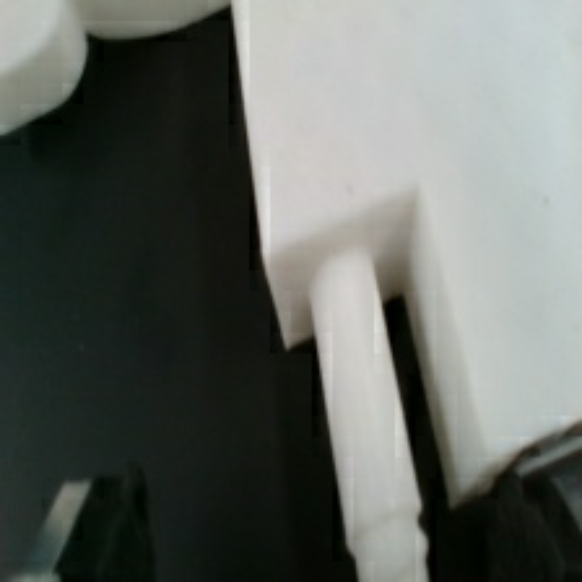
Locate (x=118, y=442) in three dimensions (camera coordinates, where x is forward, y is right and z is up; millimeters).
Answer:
(105, -45, -22)

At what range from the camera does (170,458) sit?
0.10 meters

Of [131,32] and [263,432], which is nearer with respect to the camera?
[263,432]

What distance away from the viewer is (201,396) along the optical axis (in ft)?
0.34

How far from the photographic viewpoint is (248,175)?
11.8cm

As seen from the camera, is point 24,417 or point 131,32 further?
point 131,32

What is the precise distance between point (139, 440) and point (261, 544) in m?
0.04

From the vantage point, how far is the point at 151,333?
0.11 m

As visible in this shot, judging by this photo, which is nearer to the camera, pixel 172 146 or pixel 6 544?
pixel 6 544

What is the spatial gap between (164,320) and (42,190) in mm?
51

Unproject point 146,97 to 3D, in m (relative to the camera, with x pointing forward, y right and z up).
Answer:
(0.130, -0.047, 0.034)

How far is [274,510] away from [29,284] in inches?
3.21

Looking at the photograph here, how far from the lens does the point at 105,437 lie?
4.15 inches

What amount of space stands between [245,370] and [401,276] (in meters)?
0.04

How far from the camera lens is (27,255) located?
12.2cm

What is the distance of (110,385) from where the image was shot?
0.11 metres

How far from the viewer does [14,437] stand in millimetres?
108

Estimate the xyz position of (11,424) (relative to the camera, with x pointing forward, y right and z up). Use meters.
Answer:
(0.109, -0.076, -0.021)

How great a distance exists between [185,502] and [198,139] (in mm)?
59

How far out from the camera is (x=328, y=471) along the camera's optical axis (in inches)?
3.77
